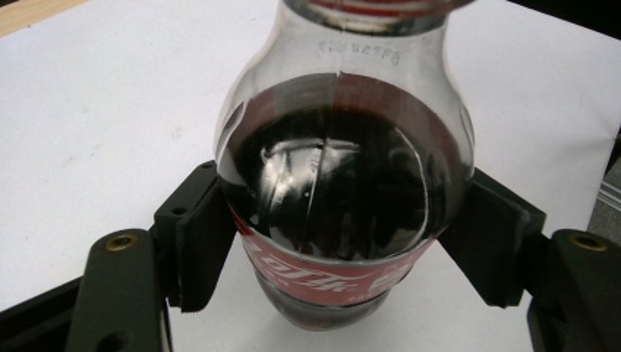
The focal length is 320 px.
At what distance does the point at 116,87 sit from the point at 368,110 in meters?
0.28

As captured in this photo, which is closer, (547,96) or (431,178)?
(431,178)

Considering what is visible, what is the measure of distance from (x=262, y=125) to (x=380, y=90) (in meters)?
0.03

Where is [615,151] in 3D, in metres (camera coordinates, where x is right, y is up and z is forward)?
(0.264, 0.021, 0.273)

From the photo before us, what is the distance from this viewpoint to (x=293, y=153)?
0.239 ft

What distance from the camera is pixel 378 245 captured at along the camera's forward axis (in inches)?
2.91

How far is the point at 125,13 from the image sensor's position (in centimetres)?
33.1

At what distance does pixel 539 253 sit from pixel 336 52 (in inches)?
2.62

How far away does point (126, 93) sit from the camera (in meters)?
0.27

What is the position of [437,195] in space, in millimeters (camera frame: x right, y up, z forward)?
(31, -5, 77)

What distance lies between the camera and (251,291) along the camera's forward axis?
188 millimetres

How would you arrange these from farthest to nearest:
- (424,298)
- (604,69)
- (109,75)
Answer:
(604,69)
(109,75)
(424,298)

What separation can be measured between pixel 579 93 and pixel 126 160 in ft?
1.32

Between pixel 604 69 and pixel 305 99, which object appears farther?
pixel 604 69

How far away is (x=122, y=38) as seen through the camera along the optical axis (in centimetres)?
30.9

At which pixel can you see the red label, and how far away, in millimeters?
[322,282], 82 millimeters

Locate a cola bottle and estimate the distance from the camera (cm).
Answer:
(344, 198), 7.1 cm

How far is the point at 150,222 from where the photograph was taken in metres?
0.21

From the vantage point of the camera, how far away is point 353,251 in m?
0.07
